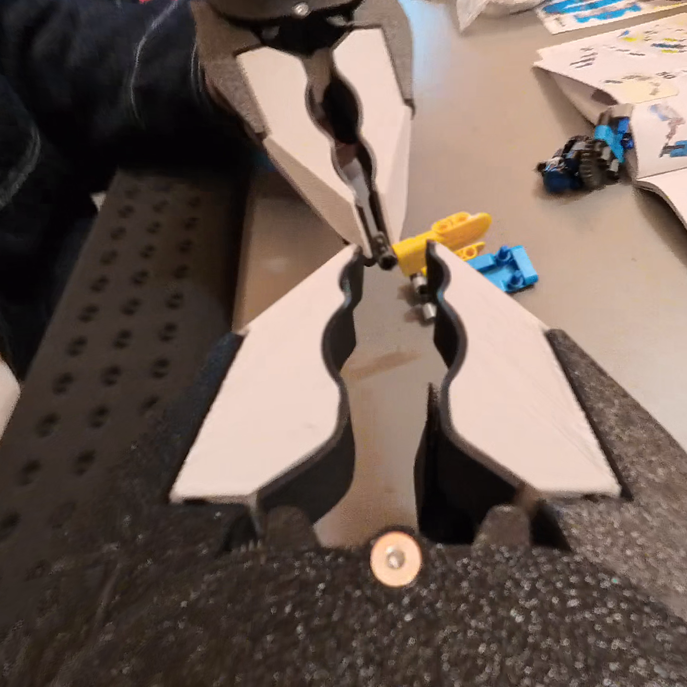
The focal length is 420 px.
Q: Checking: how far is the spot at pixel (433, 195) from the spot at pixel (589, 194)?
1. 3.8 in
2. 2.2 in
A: 1
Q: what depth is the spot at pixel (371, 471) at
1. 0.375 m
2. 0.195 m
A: 2
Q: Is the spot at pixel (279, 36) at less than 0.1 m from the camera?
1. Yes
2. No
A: 2
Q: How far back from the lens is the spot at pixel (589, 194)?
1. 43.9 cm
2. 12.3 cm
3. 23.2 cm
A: 3
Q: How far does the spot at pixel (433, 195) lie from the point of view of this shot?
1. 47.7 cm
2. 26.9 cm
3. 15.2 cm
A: 2
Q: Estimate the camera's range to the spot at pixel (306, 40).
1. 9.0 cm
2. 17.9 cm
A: 2
